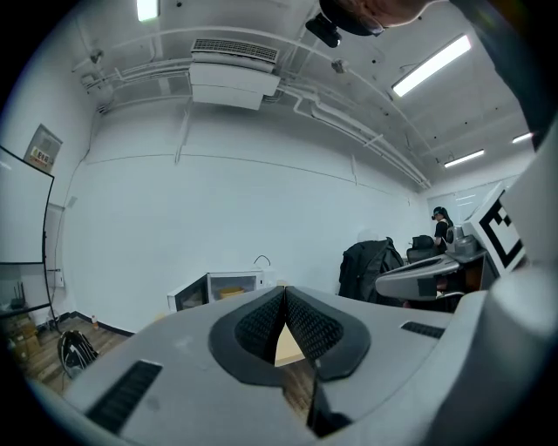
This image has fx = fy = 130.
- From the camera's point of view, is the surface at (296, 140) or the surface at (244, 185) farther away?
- the surface at (296, 140)
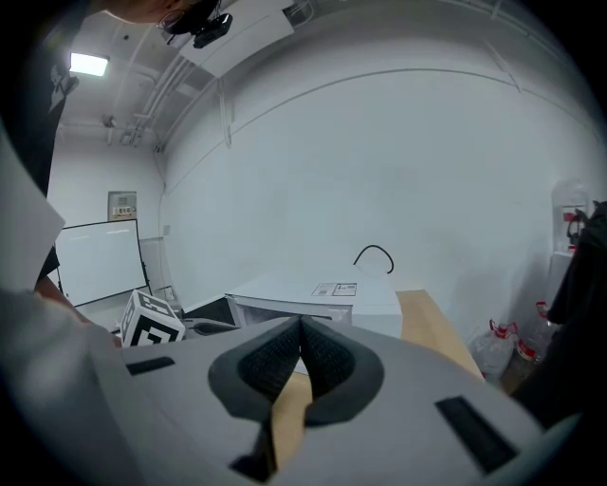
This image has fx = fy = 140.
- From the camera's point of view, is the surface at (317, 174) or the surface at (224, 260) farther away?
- the surface at (224, 260)
